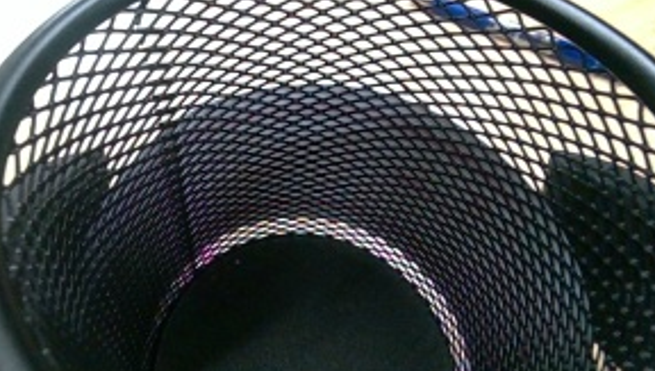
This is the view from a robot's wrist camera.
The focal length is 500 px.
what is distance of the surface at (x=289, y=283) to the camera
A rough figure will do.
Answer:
174 mm
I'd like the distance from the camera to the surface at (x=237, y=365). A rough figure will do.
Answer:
157 mm
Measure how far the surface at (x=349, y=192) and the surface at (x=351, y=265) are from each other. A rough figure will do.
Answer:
27 mm
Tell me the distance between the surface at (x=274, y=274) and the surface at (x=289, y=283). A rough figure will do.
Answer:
7 mm
